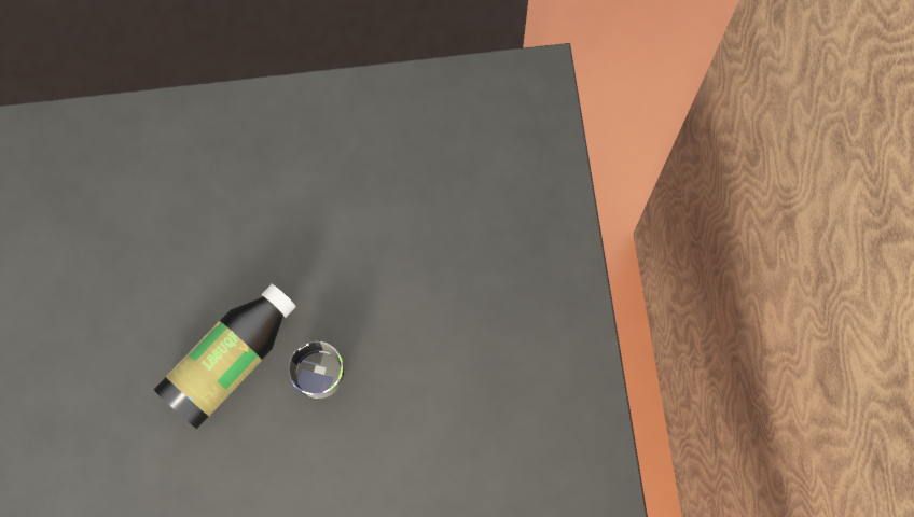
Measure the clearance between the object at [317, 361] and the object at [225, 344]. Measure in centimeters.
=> 2.1cm
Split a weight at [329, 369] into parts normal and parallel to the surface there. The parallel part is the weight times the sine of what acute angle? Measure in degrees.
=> 0 deg
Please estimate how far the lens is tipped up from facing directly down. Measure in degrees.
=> 17 deg
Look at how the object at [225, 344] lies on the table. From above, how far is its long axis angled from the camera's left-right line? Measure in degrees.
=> 49 deg
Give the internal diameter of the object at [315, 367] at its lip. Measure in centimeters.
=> 4.5cm
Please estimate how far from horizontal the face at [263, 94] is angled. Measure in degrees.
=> 0 deg
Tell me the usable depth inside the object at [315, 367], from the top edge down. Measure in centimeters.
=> 3.1cm
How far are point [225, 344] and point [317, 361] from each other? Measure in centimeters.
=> 8.8cm
